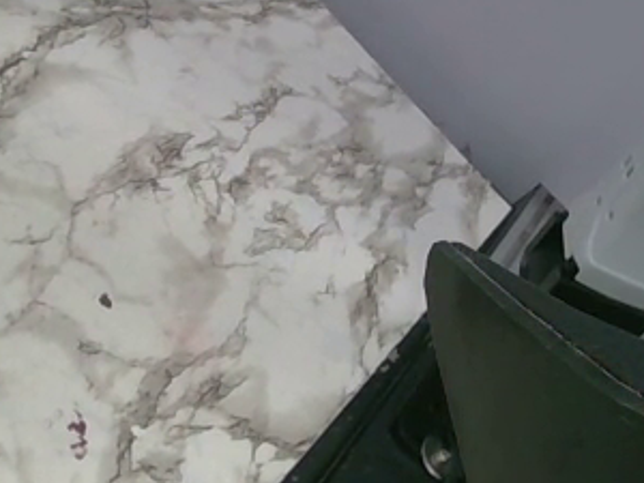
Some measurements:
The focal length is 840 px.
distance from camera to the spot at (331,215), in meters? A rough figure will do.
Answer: 0.65
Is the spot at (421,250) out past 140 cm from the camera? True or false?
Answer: false
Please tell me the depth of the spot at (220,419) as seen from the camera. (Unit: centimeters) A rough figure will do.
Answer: 48
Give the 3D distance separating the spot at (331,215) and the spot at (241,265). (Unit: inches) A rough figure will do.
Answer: 5
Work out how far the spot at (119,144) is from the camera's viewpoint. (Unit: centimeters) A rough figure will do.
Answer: 55
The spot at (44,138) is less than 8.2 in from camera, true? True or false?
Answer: false
